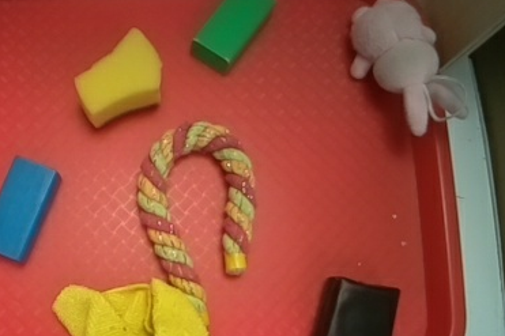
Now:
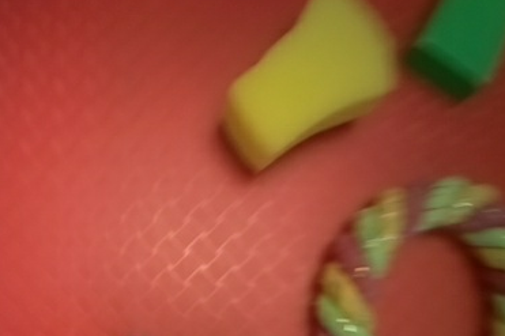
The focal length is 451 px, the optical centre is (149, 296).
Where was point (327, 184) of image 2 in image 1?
[142, 133]
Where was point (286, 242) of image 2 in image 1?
[120, 163]
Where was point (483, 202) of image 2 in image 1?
[217, 134]
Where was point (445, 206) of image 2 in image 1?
[197, 137]
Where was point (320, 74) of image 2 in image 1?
[123, 75]
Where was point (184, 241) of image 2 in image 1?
[66, 163]
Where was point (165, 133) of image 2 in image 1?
[57, 108]
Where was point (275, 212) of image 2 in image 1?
[114, 148]
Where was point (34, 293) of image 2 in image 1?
out of view
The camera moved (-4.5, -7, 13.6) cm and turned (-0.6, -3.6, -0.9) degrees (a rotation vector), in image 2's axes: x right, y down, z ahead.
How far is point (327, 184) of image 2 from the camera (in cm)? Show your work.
Same point in image 1: (142, 133)
Lens distortion: small
Corrected for the turn = (142, 133) rotated by (0.6, 3.6, 0.9) degrees = (173, 128)
Parallax in x = 173 - 327 = -154 px
Pixels from centre = 173 - 149 = 24 px
Depth = (focal length × move right - pixels from centre × move ahead) / parallax = (451 × (-4.5) - 24 × 13.6) / (-154) = (-2029.5 - 326.4) / (-154) = -2355.9 / (-154) = 15.3 cm
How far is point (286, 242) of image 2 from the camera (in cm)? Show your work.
Same point in image 1: (120, 163)
Lens distortion: small
Corrected for the turn = (120, 163) rotated by (0.6, 3.6, 0.9) degrees = (150, 158)
Parallax in x = 150 - 286 = -136 px
Pixels from centre = 150 - 149 = 1 px
Depth = (focal length × move right - pixels from centre × move ahead) / parallax = (451 × (-4.5) - 1 × 13.6) / (-136) = (-2029.5 - 13.6) / (-136) = -2043.1 / (-136) = 15.0 cm
